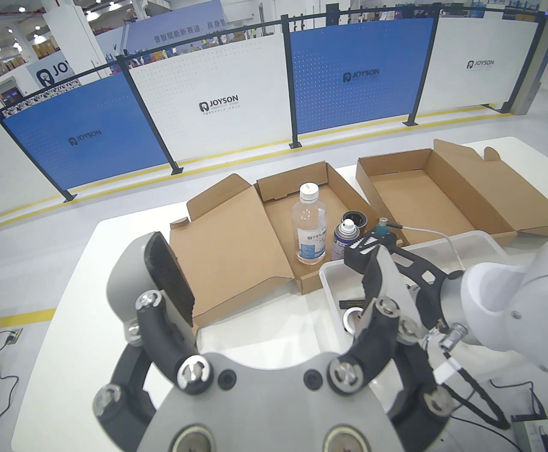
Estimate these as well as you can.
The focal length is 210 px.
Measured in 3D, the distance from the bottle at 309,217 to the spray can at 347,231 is 74 millimetres.
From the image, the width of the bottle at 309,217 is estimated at 61 millimetres.
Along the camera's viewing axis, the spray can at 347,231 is 362 millimetres out.
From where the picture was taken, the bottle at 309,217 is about 352 millimetres away.
